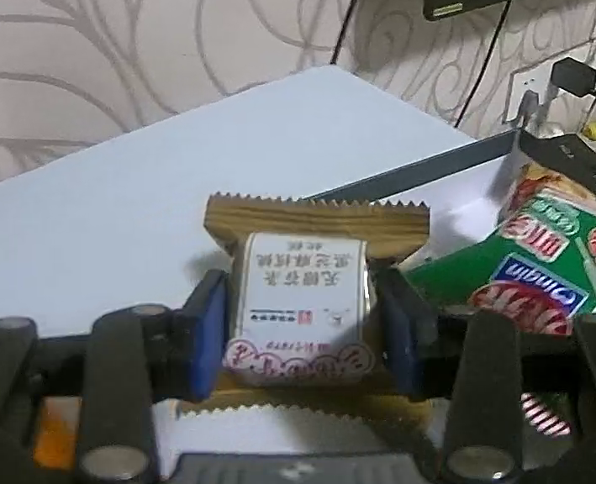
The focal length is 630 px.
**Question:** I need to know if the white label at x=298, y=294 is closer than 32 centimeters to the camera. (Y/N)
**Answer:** Y

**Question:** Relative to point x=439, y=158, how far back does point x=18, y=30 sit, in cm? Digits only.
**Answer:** 12.3

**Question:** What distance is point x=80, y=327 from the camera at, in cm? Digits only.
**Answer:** 29.1

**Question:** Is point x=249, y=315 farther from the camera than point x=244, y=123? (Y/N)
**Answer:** N

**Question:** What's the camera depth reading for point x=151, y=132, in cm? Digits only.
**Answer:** 42.6

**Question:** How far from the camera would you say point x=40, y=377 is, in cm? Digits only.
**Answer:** 9.2

